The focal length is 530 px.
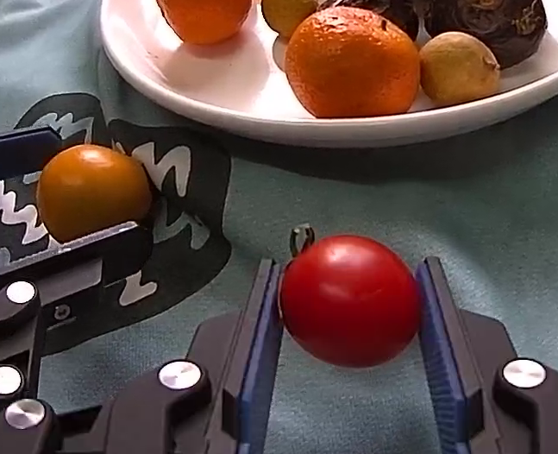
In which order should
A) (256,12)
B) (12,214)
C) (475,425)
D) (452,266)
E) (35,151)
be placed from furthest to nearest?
(256,12) > (12,214) > (35,151) > (452,266) > (475,425)

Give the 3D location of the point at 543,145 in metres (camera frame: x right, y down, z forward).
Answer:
(0.091, -0.026, 0.165)

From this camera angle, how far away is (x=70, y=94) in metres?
0.242

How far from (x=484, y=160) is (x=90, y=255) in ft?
0.423

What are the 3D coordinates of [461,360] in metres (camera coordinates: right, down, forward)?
(0.030, 0.023, 0.084)

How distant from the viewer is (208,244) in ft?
0.594

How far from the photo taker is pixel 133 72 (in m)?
0.183

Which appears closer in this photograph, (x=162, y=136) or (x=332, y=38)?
(x=332, y=38)

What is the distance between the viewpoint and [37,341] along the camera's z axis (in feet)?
0.393

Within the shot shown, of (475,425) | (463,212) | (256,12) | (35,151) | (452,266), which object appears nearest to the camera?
(475,425)

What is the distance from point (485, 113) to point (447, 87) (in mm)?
22

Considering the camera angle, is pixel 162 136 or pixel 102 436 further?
pixel 162 136

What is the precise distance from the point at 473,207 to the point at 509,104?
36 millimetres

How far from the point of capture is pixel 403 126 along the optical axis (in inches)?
5.65

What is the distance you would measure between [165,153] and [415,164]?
87mm

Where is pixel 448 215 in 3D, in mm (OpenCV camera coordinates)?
(52, -3, 157)

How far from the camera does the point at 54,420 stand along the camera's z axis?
75 mm

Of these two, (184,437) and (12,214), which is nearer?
(184,437)

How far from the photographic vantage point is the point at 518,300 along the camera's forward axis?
13.9cm

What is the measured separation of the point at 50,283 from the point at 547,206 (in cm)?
15.1

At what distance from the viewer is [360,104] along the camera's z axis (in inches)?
5.98

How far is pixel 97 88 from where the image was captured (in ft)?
0.775

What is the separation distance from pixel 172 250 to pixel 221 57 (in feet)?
0.298
